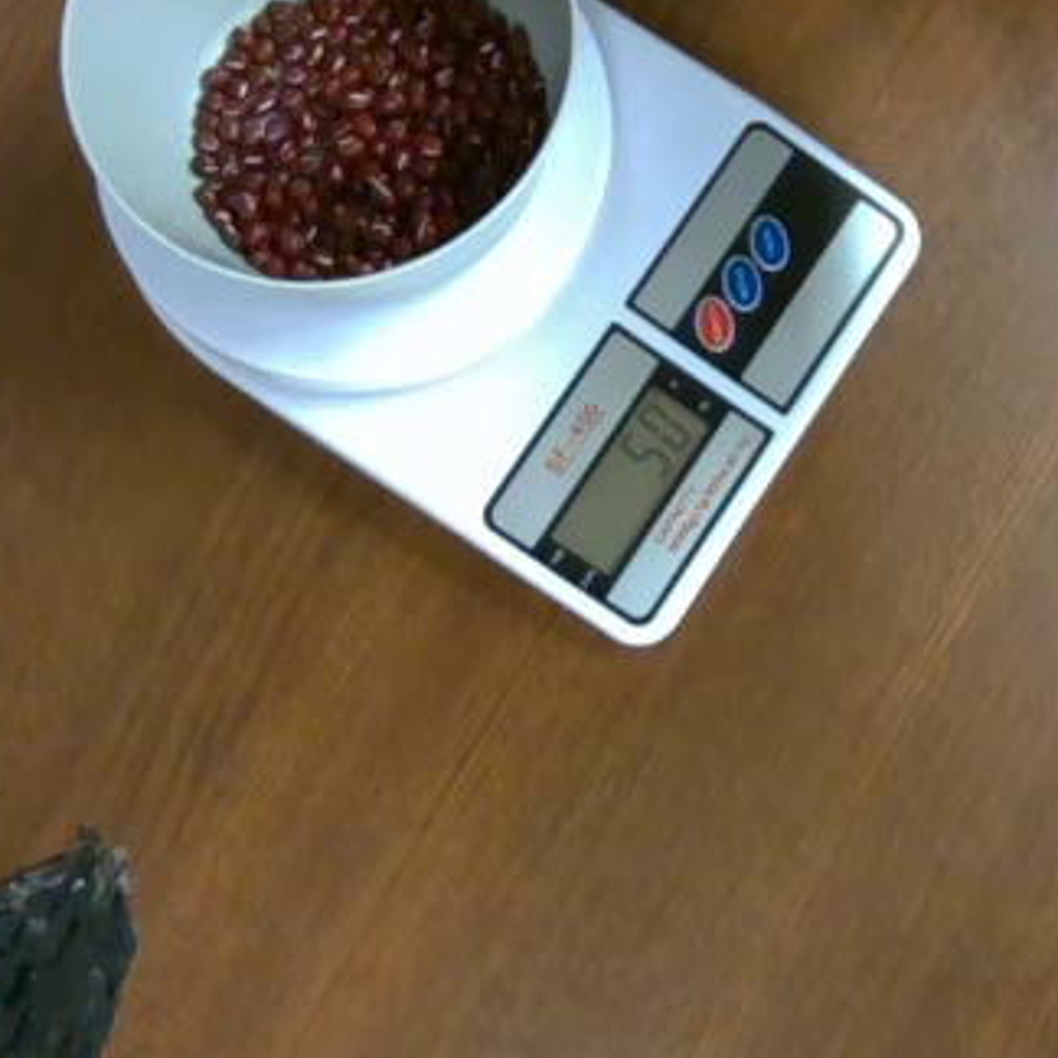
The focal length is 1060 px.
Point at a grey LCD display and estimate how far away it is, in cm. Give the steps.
Position in the image: (641, 468)
Endpoints: (578, 557), (682, 407)
Apparent size = sqrt((682 - 578)**2 + (557 - 407)**2) = 183 px
Real size ~ 5.2 cm
Depth = focal length * real size / apparent size = 1060 * 5.2 / 183 = 30.1 cm
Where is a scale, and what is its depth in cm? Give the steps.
Position in the image: (576, 400)
Endpoints: (353, 465), (642, 30)
Apparent size = sqrt((642 - 353)**2 + (465 - 30)**2) = 522 px
Real size ~ 15.2 cm
Depth = focal length * real size / apparent size = 1060 * 15.2 / 522 = 30.9 cm
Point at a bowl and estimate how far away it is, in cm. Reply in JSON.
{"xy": [155, 11], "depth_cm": 27.0}
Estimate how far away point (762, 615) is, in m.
0.314
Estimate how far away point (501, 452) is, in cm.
29.7
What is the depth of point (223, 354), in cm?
28.2
